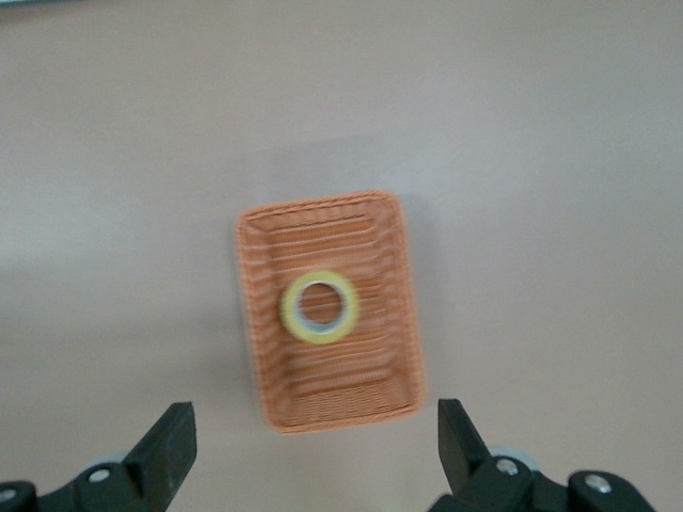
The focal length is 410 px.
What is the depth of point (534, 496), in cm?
9.7
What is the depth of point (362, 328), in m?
0.659
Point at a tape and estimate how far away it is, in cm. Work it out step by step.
Location: (304, 330)
Opposite edges: (281, 307), (359, 307)
Span in the image = 359 - 281 = 78 px
Real span ~ 11.8 cm
Distance from the camera = focal length * real span / span in the image = 410 * 11.8 / 78 = 62.0 cm
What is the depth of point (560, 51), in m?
0.631
